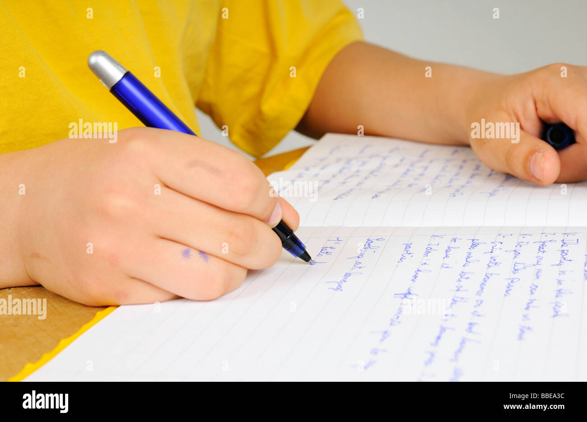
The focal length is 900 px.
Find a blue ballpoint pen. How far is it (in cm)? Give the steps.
Position in the image: (163, 120)
Edges: (91, 55), (313, 261)
Span in the image = sqrt((313 - 91)^2 + (261 - 55)^2) = 303 px
Actual span ≈ 12.8 cm
Depth = focal length * actual span / span in the image = 900 * 12.8 / 303 = 38.0 cm
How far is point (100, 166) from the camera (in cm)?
36.3
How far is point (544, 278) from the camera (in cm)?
37.0
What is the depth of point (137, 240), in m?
0.36
